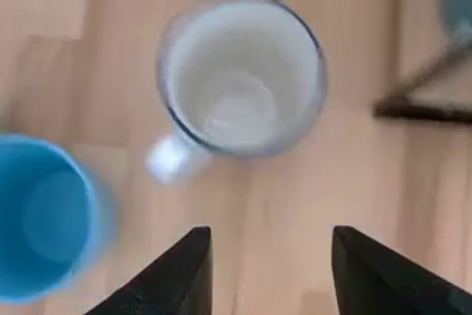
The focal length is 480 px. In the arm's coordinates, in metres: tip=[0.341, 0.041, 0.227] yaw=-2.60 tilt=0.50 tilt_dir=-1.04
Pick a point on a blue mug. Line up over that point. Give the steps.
Blue mug: pixel (19, 204)
Spot straight below the gripper: (245, 237)
Offset right in the image ≈ -0.158 m
Offset up in the image ≈ 0.022 m
Image right, in the arm's axes = (cos(yaw), sin(yaw)) = (cos(-2.60), sin(-2.60)) = (-0.857, -0.516)
Image up, in the arm's axes = (-sin(yaw), cos(yaw)) = (0.516, -0.857)
Move = offset right × image right + offset up × image up = -0.158 × (-0.857, -0.516) + 0.022 × (0.516, -0.857) = (0.147, 0.063) m
New position = tip + move = (0.341, 0.041) + (0.147, 0.063) = (0.488, 0.104) m
Length of the move = √(0.147² + 0.063²) = 0.160 m
Lined up to begin with (within 0.02 m)? 0.160 ≥ 0.02, so no
